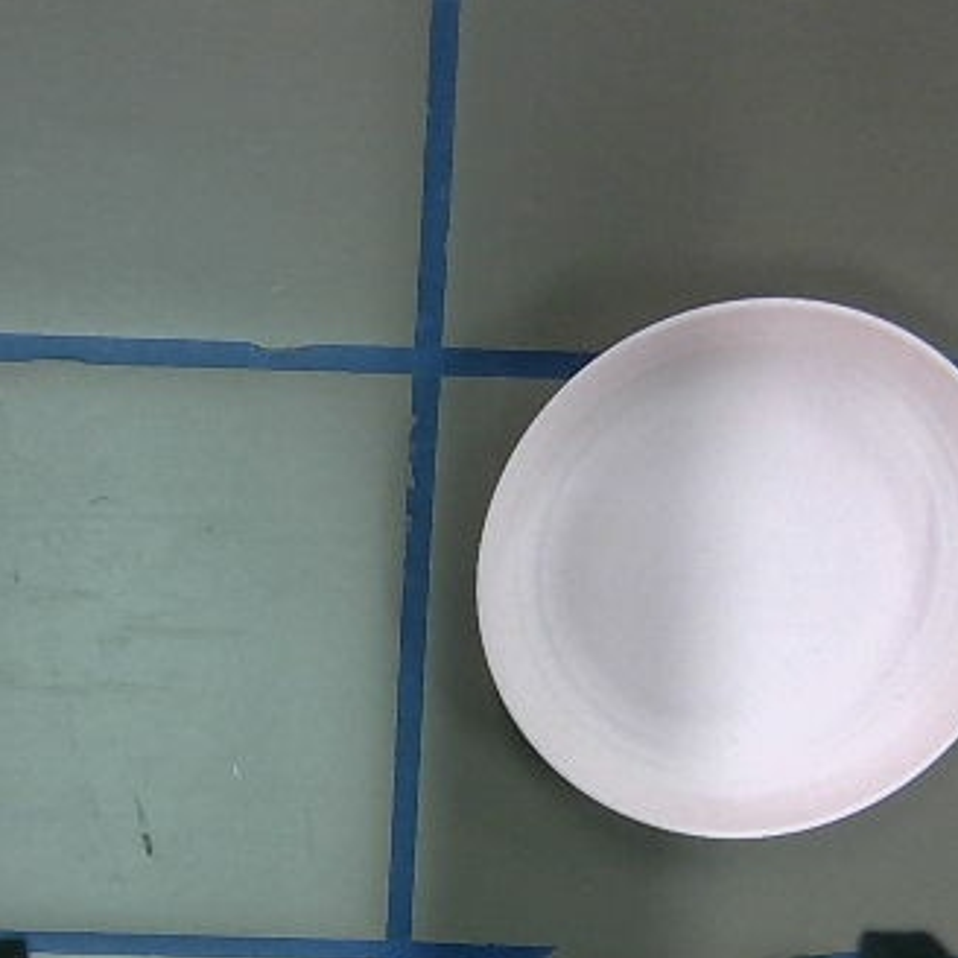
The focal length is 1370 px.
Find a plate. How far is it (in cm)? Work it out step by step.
Position in the image: (757, 538)
Endpoints: (554, 768), (953, 369)
Size in pixels = sqrt((953 - 554)^2 + (768 - 369)^2) = 564 px
Real size ≈ 19.5 cm
Depth = focal length * real size / size in pixels = 1370 * 19.5 / 564 = 47.4 cm
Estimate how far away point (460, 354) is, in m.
0.49
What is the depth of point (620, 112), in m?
0.47
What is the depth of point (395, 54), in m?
0.46
